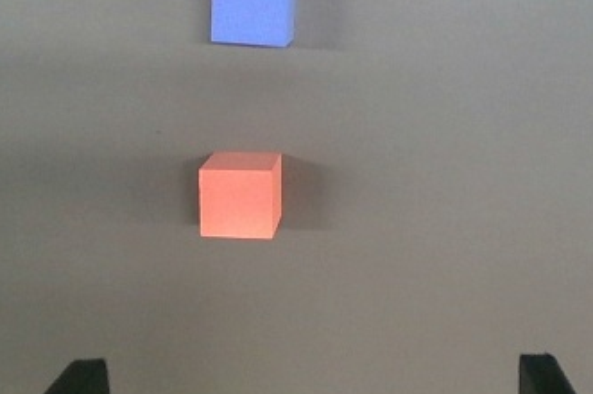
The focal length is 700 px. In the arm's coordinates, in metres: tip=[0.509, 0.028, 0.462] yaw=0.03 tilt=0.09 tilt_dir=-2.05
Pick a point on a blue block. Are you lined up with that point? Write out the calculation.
Blue block: pixel (255, 0)
Going straight down, the gripper lands at: (366, 80)
Error right in the picture ≈ -0.085 m
Error up in the picture ≈ 0.075 m
Picture right, in the arm's axes = (cos(yaw), sin(yaw)) = (cos(0.03), sin(0.03)) = (1.000, 0.030)
Picture up, in the arm's axes = (-sin(yaw), cos(yaw)) = (-0.030, 1.000)
Move = error right × picture right + error up × picture up = -0.085 × (1.000, 0.030) + 0.075 × (-0.030, 1.000) = (-0.087, 0.072) m
New position = tip + move = (0.509, 0.028) + (-0.087, 0.072) = (0.422, 0.100) m
Length of the move = √((-0.087)² + 0.072²) = 0.113 m
Lined up (within 0.02 m)? 0.113 ≥ 0.02, so no
